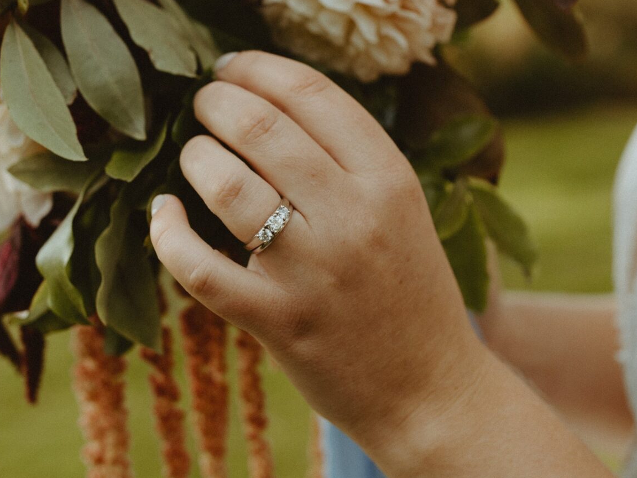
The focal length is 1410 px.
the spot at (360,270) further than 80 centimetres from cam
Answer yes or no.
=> no
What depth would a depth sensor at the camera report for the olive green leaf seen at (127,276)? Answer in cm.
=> 57.9
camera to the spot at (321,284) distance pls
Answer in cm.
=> 52.8
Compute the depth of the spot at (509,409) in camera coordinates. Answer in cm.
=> 56.9
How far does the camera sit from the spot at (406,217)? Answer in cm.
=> 54.0
